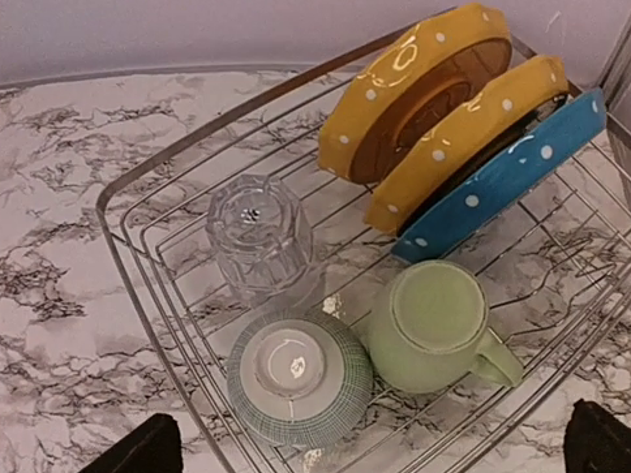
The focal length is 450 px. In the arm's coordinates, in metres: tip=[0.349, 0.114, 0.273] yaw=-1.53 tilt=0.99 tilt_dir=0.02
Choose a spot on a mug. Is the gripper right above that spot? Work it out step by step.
Mug: pixel (430, 335)
Spot straight below the gripper: (358, 453)
Error right in the picture ≈ 0.039 m
Error up in the picture ≈ 0.063 m
Picture right, in the arm's axes = (cos(yaw), sin(yaw)) = (cos(-1.53), sin(-1.53)) = (0.041, -0.999)
Picture up, in the arm's axes = (-sin(yaw), cos(yaw)) = (0.999, 0.041)
Move = error right × picture right + error up × picture up = 0.039 × (0.041, -0.999) + 0.063 × (0.999, 0.041) = (0.065, -0.036) m
Target = tip + move = (0.349, 0.114) + (0.065, -0.036) = (0.414, 0.078) m
Length of the move = √(0.065² + (-0.036)²) = 0.074 m
Lined up (within 0.02 m)? 0.074 ≥ 0.02, so no
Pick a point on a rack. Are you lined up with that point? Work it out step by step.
Rack: pixel (566, 258)
Spot straight below the gripper: (358, 453)
Error right in the picture ≈ 0.202 m
Error up in the picture ≈ 0.169 m
Picture right, in the arm's axes = (cos(yaw), sin(yaw)) = (cos(-1.53), sin(-1.53)) = (0.041, -0.999)
Picture up, in the arm's axes = (-sin(yaw), cos(yaw)) = (0.999, 0.041)
Move = error right × picture right + error up × picture up = 0.202 × (0.041, -0.999) + 0.169 × (0.999, 0.041) = (0.177, -0.195) m
Target = tip + move = (0.349, 0.114) + (0.177, -0.195) = (0.526, -0.081) m
Length of the move = √(0.177² + (-0.195)²) = 0.263 m
Lined up (within 0.02 m)? 0.263 ≥ 0.02, so no
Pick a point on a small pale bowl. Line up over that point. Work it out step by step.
Small pale bowl: pixel (300, 375)
Spot straight below the gripper: (358, 453)
Error right in the picture ≈ -0.038 m
Error up in the picture ≈ 0.050 m
Picture right, in the arm's axes = (cos(yaw), sin(yaw)) = (cos(-1.53), sin(-1.53)) = (0.041, -0.999)
Picture up, in the arm's axes = (-sin(yaw), cos(yaw)) = (0.999, 0.041)
Move = error right × picture right + error up × picture up = -0.038 × (0.041, -0.999) + 0.050 × (0.999, 0.041) = (0.048, 0.040) m
Target = tip + move = (0.349, 0.114) + (0.048, 0.040) = (0.397, 0.154) m
Length of the move = √(0.048² + 0.040²) = 0.062 m
Already lined up (within 0.02 m)? 0.062 ≥ 0.02, so no
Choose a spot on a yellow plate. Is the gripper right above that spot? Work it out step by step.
Yellow plate: pixel (537, 81)
Spot straight below the gripper: (358, 453)
Error right in the picture ≈ 0.107 m
Error up in the picture ≈ 0.197 m
Picture right, in the arm's axes = (cos(yaw), sin(yaw)) = (cos(-1.53), sin(-1.53)) = (0.041, -0.999)
Picture up, in the arm's axes = (-sin(yaw), cos(yaw)) = (0.999, 0.041)
Move = error right × picture right + error up × picture up = 0.107 × (0.041, -0.999) + 0.197 × (0.999, 0.041) = (0.201, -0.099) m
Target = tip + move = (0.349, 0.114) + (0.201, -0.099) = (0.550, 0.015) m
Length of the move = √(0.201² + (-0.099)²) = 0.224 m
Lined up (within 0.02 m)? 0.224 ≥ 0.02, so no
